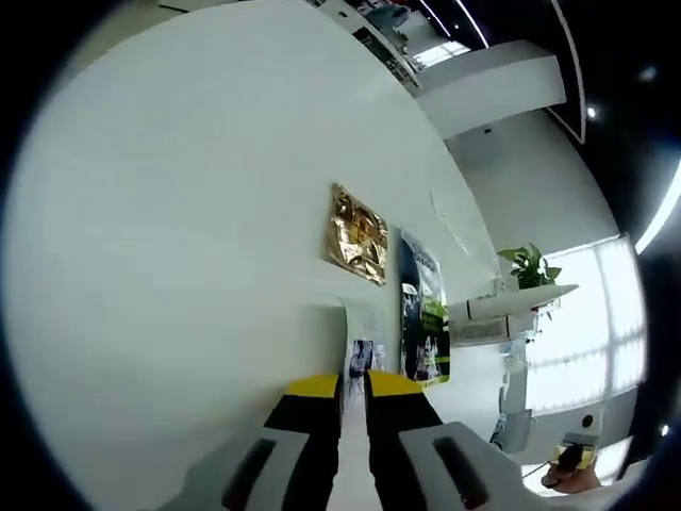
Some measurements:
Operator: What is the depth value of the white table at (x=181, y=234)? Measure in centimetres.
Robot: 7.1 centimetres.
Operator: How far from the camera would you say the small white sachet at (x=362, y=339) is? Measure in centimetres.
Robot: 13.8 centimetres.
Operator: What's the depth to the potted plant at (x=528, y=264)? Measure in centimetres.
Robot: 83.1 centimetres.
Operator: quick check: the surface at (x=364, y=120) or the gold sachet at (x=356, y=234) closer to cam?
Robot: The gold sachet at (x=356, y=234).
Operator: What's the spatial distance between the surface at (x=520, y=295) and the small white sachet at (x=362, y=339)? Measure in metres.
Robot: 0.199 metres.
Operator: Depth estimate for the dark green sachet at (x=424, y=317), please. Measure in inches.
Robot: 8.0 inches.
